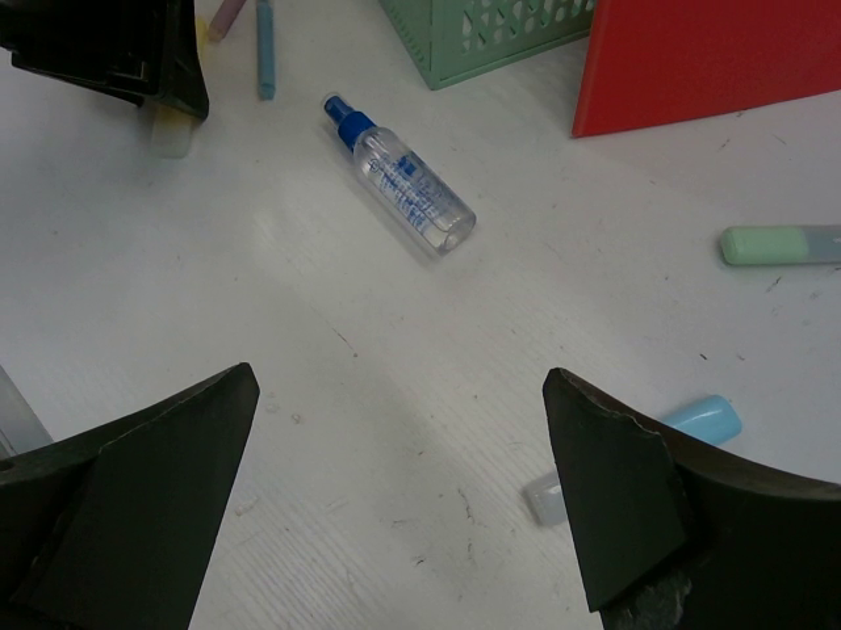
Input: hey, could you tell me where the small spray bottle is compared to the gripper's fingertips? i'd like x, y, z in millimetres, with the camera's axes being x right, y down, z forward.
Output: -7, -104, 162
